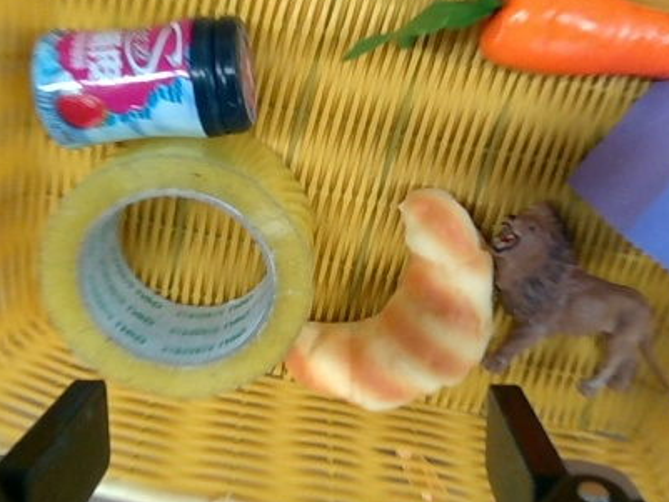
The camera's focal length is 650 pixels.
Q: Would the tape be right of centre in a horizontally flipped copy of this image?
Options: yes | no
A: yes
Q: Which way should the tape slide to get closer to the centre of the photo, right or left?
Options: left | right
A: right
